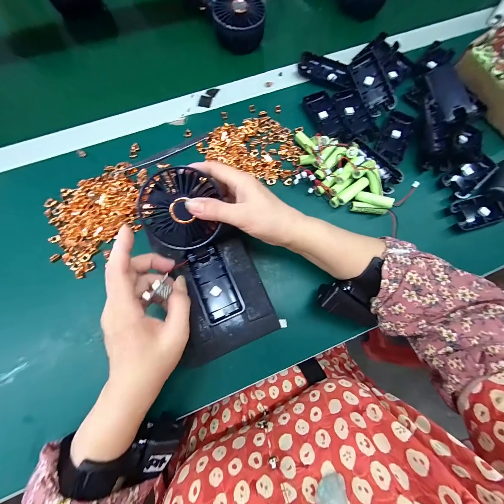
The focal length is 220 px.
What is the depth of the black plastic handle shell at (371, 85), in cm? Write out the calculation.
Endpoints: (359, 57), (388, 111)
Actual span ≈ 9.8 cm
Apparent span = √((388 − 359)² + (111 − 57)²) = 61 px
Distance = focal length × actual span ÷ apparent span = 220 × 9.8 ÷ 61 = 35.3 cm
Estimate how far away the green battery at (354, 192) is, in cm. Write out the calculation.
Endpoints: (339, 202), (367, 178)
Actual span ≈ 5.4 cm
Apparent span = √((367 − 339)² + (202 − 178)²) = 37 px
Distance = focal length × actual span ÷ apparent span = 220 × 5.4 ÷ 37 = 32.1 cm
